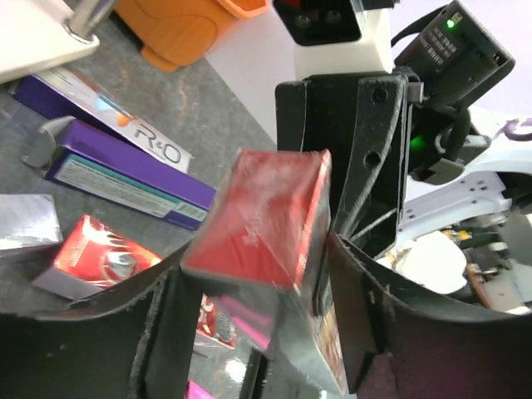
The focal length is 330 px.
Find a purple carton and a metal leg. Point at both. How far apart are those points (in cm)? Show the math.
Purple carton: pixel (91, 162), depth ≈ 30.7 cm
Metal leg: pixel (84, 24), depth ≈ 33.0 cm
Difference in the image plane ≈ 14.6 cm
Depth difference = 33.0 - 30.7 = 2.3 cm
Straight-line distance = sqrt(difference in the image plane^2 + depth difference^2) = sqrt(14.6^2 + 2.3^2) = 14.8 cm
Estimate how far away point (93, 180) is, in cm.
32.3
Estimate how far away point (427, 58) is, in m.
0.220
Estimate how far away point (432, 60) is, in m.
0.218
